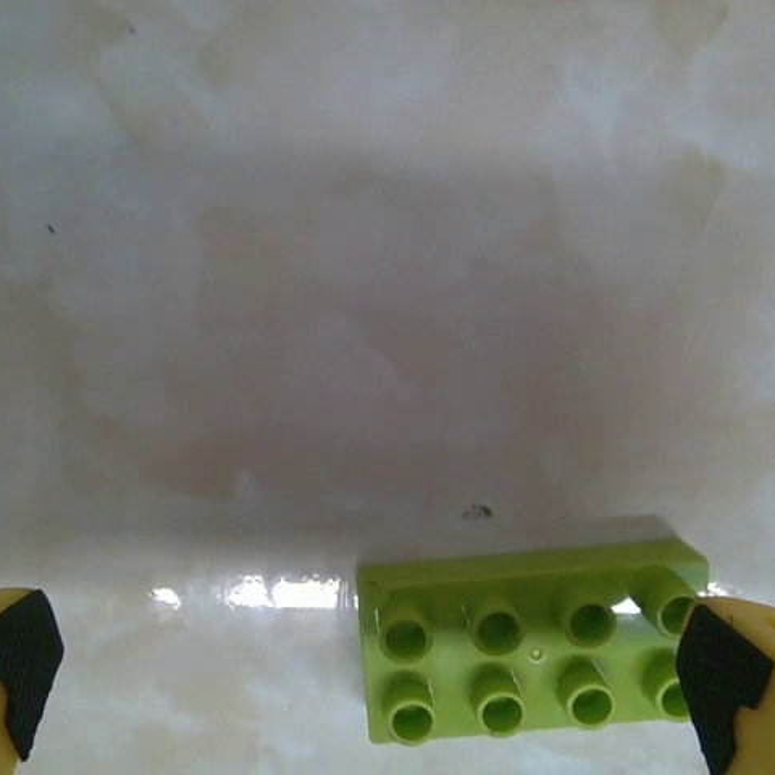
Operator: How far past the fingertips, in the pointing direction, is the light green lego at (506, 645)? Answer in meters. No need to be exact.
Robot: approximately 0.01 m
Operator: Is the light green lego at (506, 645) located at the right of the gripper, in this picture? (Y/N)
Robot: Y
